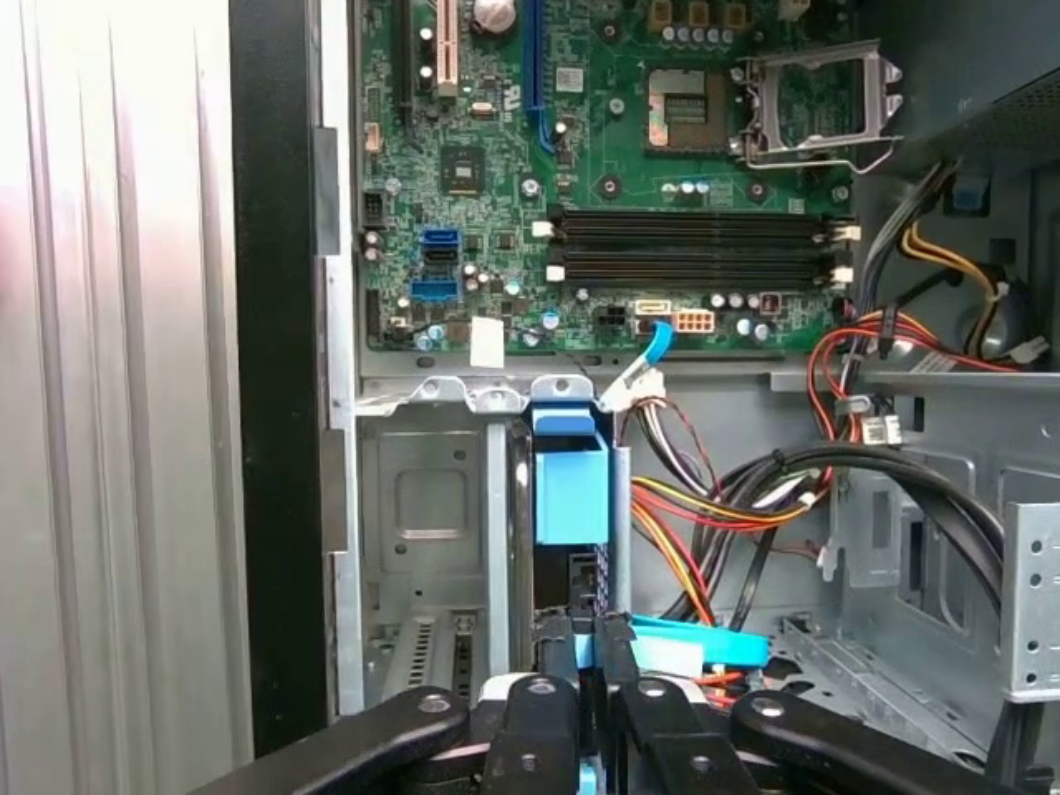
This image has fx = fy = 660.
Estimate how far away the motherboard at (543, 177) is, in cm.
33.6
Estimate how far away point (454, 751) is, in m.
0.103
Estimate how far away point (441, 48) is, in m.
0.303
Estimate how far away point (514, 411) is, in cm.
18.6
